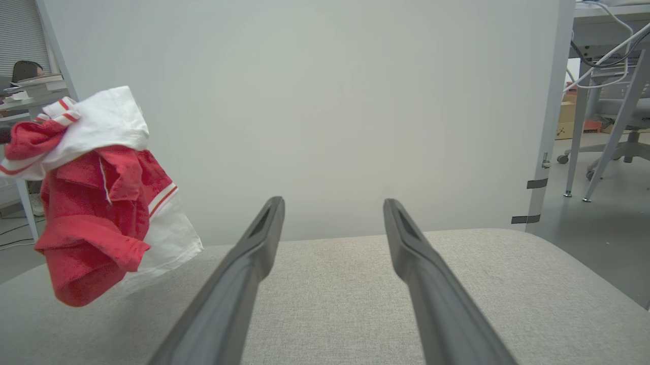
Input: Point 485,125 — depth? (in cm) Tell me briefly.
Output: The picture puts point 485,125 at a depth of 55cm.
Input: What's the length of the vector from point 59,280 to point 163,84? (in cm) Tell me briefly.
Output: Going straight from point 59,280 to point 163,84 covers 59cm.
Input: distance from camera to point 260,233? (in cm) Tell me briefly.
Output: The picture puts point 260,233 at a depth of 9cm.
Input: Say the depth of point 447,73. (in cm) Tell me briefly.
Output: The camera is separated from point 447,73 by 52cm.
